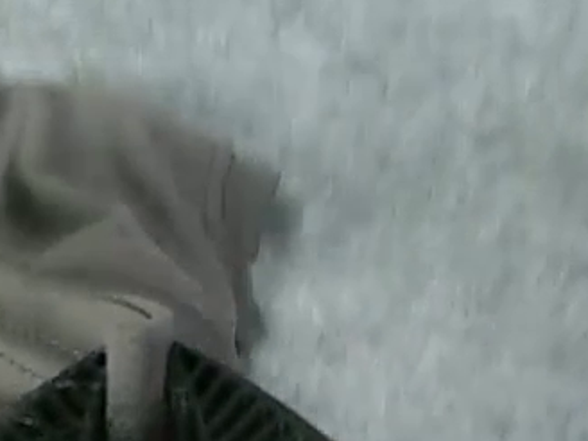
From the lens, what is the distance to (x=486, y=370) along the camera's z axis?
0.976 feet

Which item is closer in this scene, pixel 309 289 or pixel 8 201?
pixel 8 201

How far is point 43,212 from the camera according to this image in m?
0.23

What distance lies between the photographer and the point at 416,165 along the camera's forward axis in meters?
0.30

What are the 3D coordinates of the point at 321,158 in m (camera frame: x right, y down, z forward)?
(0.010, -0.022, 0.292)

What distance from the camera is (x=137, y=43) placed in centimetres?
28.1

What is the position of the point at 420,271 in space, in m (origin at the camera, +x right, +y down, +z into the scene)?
(0.045, 0.018, 0.296)

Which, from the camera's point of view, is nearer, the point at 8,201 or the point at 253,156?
the point at 8,201

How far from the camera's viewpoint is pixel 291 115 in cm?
29.1

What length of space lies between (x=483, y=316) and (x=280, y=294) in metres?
0.07

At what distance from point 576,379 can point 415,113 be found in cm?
11.2

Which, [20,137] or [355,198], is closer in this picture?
[20,137]

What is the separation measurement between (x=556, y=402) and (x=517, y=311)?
0.04m

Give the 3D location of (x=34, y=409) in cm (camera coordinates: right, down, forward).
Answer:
(-3.6, 2.6, 10.9)

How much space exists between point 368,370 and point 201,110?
109 millimetres

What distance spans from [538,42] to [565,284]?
0.288 feet

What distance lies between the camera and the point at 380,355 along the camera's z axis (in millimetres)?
291

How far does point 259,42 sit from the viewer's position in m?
0.29

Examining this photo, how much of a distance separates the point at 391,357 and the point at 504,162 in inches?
3.21

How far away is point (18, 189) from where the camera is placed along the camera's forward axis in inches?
9.23

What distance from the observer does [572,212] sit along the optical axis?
30.7 cm
